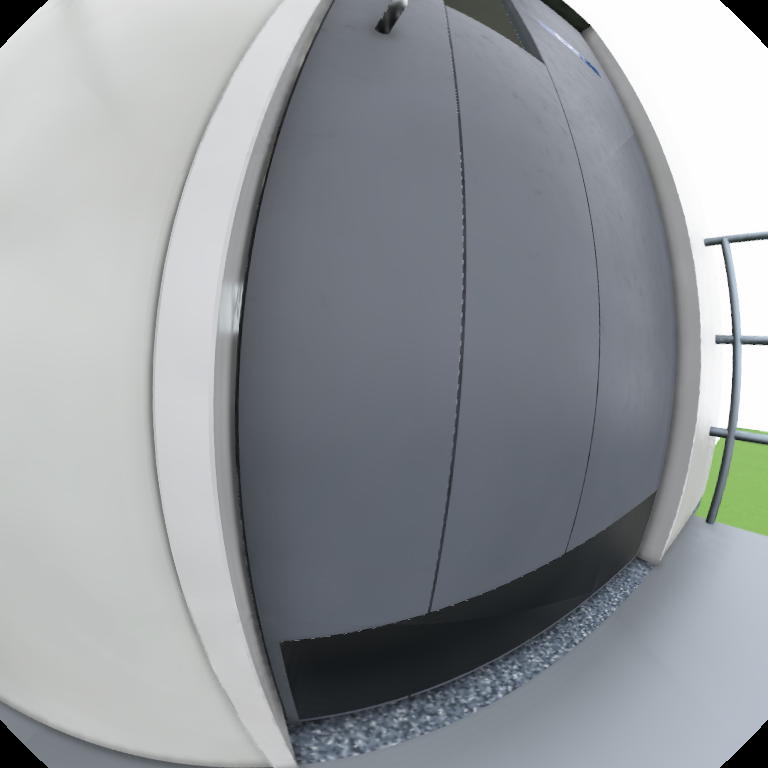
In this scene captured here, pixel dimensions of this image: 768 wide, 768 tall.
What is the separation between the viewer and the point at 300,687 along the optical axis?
22.0 centimetres

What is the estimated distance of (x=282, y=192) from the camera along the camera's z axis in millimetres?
192

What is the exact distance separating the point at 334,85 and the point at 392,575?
0.475m

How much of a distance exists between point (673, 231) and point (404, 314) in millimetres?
909

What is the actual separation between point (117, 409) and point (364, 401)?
16.6 centimetres

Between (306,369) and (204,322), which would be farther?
(306,369)

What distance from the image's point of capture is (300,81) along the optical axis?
0.181m

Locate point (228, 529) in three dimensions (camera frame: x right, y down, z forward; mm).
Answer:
(-90, 84, 148)

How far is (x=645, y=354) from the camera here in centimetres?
43.7

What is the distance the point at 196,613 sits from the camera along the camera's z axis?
11.6 cm

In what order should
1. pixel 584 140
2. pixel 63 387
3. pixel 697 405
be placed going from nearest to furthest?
pixel 63 387
pixel 584 140
pixel 697 405

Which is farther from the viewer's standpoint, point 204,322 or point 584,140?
point 584,140

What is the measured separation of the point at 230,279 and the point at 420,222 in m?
0.168

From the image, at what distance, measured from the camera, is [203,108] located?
10.4 centimetres

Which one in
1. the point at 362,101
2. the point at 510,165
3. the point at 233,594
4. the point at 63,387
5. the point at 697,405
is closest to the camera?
the point at 63,387

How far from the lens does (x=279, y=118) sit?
19.5 centimetres

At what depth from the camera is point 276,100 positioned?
136mm

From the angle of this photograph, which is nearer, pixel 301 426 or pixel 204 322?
pixel 204 322

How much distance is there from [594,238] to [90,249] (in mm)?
549

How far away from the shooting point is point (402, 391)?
0.790 ft

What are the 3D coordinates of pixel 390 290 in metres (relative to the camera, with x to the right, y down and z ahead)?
(0.005, -0.073, 0.231)

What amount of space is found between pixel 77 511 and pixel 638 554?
1103mm

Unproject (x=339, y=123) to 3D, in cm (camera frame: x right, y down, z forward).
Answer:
(-3.9, -23.0, 20.1)
